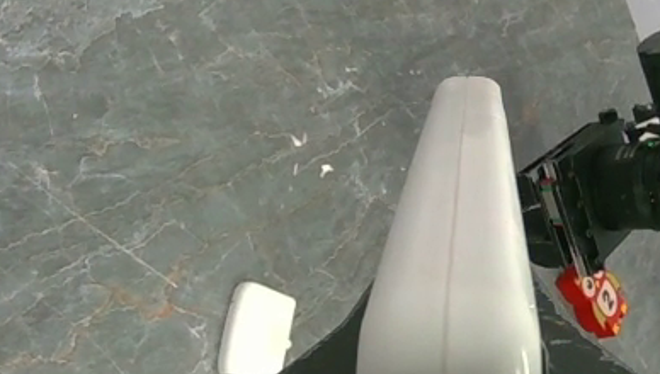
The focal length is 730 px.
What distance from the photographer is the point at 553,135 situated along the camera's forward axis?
2.054 ft

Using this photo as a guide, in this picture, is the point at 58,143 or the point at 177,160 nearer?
the point at 58,143

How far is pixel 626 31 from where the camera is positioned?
77.1 centimetres

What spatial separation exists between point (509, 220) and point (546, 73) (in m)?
0.584

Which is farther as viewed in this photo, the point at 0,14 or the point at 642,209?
the point at 642,209

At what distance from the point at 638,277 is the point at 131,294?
0.479 metres

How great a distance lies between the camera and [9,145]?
0.352 m

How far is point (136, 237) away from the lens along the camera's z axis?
37.5cm

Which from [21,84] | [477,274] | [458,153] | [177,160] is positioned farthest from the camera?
[177,160]

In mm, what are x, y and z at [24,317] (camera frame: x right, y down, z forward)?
(-126, 55, 337)

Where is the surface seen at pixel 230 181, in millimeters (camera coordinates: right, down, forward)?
(-51, -3, 415)

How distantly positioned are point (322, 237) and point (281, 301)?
0.167ft

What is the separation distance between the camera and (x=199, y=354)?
1.240ft

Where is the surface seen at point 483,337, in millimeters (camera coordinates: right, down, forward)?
(16, 16, 75)

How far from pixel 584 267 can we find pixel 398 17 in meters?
0.226

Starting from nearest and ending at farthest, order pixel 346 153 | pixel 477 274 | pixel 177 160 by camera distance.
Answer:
pixel 477 274
pixel 177 160
pixel 346 153

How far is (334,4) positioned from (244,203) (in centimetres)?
16.2

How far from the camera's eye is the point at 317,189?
449 mm

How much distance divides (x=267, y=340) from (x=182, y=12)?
186 mm

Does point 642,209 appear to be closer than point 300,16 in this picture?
Yes

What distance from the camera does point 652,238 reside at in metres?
0.689

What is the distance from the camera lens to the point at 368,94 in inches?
19.52

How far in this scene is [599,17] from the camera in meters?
0.739
